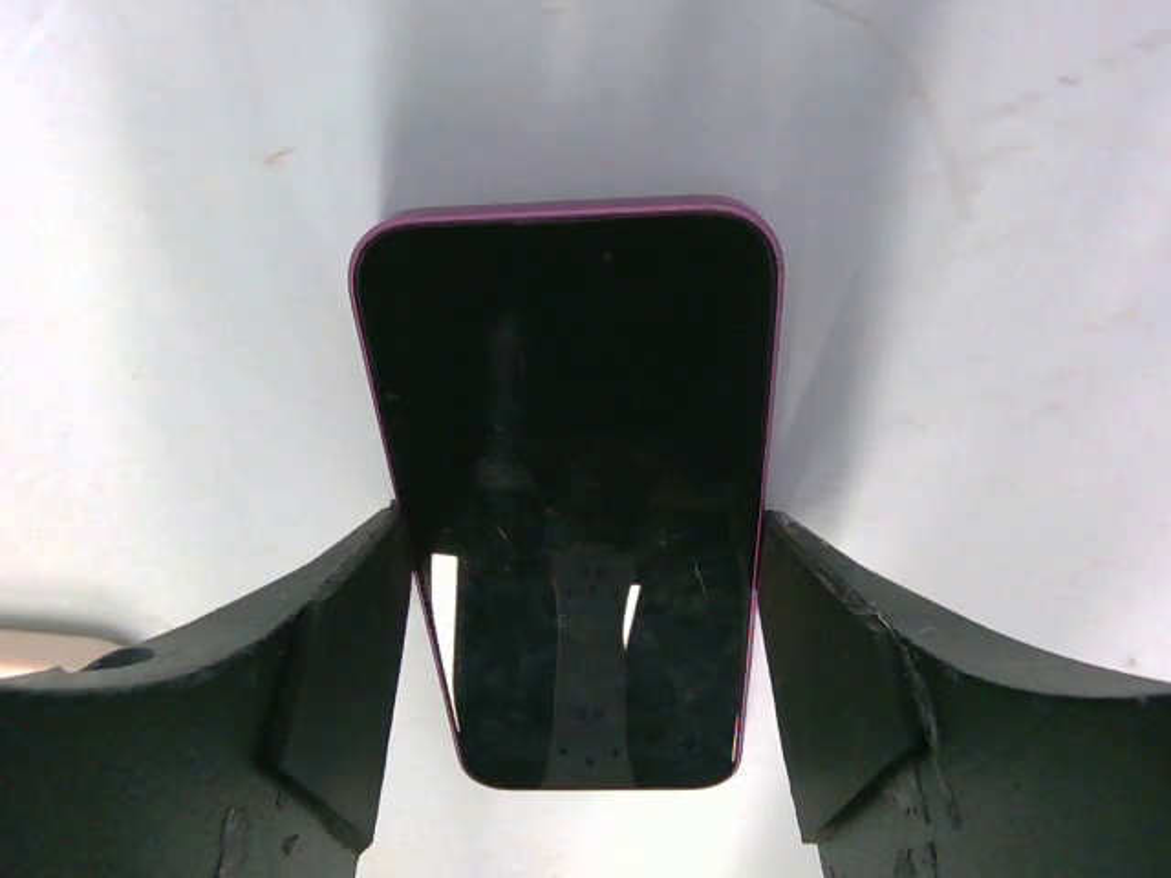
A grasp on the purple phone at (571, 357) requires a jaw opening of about 2.7 inches.
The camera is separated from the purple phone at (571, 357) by 4.8 inches.
